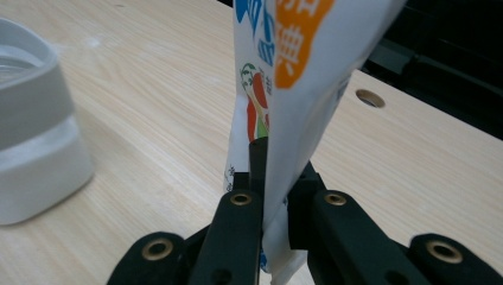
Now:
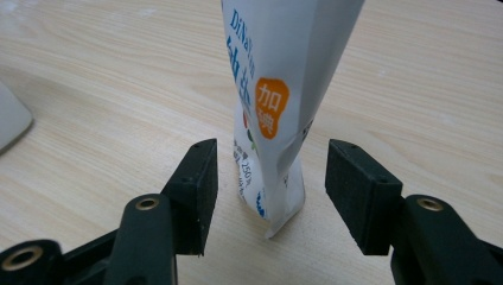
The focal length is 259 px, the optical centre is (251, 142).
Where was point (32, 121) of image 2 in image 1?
[91, 175]
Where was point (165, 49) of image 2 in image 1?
[224, 126]
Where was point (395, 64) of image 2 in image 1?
[434, 201]
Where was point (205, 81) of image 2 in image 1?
hidden
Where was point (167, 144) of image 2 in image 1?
hidden
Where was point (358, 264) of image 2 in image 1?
out of view
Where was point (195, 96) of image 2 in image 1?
hidden
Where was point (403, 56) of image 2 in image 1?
[442, 193]
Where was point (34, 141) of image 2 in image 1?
[88, 199]
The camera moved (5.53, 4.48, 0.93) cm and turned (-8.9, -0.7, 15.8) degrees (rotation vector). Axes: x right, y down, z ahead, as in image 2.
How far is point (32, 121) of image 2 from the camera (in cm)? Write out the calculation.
In image 1: (91, 175)
Lens distortion: small
Corrected for the turn = (91, 175) rotated by (8.9, 0.7, -15.8) degrees = (108, 176)
Parallax in x = 108 - 32 = 76 px
Pixels from centre = 108 - 251 = -143 px
Depth = (focal length · move right - pixels from centre · move ahead) / parallax = (259 · 5.53 - (-143) · 0.93) / 76 = (1432.27 - (-132.99)) / 76 = 1565.26 / 76 = 20.6 cm
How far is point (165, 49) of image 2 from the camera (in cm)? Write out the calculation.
In image 1: (224, 126)
Lens distortion: small
Corrected for the turn = (224, 126) rotated by (8.9, 0.7, -15.8) degrees = (218, 93)
Parallax in x = 218 - 165 = 53 px
Pixels from centre = 218 - 251 = -33 px
Depth = (focal length · move right - pixels from centre · move ahead) / parallax = (259 · 5.53 - (-33) · 0.93) / 53 = (1432.27 - (-30.69)) / 53 = 1462.96 / 53 = 27.6 cm
